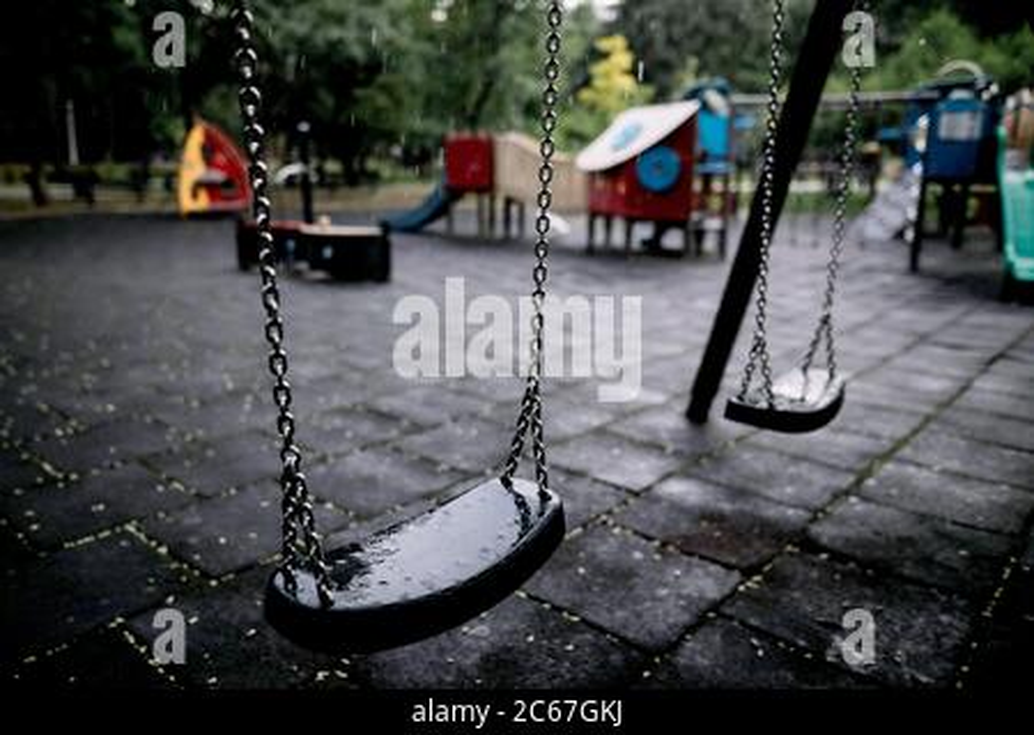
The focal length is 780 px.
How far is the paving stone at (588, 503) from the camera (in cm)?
306.1
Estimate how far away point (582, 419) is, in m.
4.027
